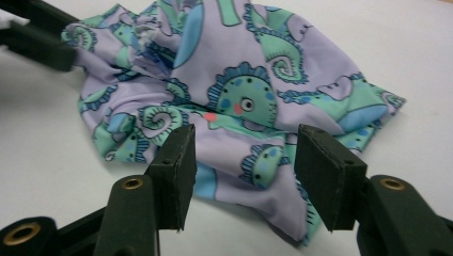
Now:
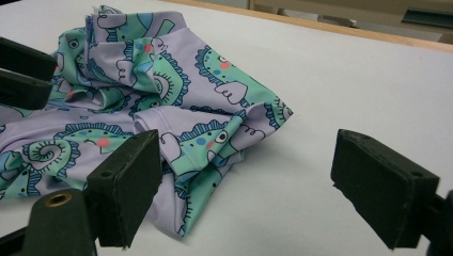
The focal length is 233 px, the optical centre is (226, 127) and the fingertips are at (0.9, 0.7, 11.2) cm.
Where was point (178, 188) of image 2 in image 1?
[299, 185]
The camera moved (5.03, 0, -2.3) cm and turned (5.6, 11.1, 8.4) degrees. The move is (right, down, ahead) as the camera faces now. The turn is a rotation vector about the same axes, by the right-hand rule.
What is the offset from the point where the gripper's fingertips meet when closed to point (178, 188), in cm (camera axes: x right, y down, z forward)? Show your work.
Match in image 1: (299, 185)
Lens distortion: small
Without the rotation = (299, 185) rotated by (-5.6, -11.1, -8.4) degrees = (262, 199)
Disparity in x = 262 - 178 = 84 px
Pixels from centre = 262 - 226 = 36 px
Depth = (focal length * move right - pixels from centre * move ahead) / disparity = (233 * 5.03 - 36 * (-2.3)) / 84 = (1171.99 - (-82.8)) / 84 = 1254.79 / 84 = 14.9 cm
Right of the camera = (x - centre x) * depth / focal length = (178 - 226) * 14.9 / 233 = -3.1 cm
Down from the camera = (y - centre y) * depth / focal length = (188 - 127) * 14.9 / 233 = 3.9 cm
Offset = (right, down, depth) - fingertips = (-3.1, 3.9, 14.9) - (0.9, 0.7, 11.2) = (-4.0, 3.2, 3.7) cm
Between the fingers? no
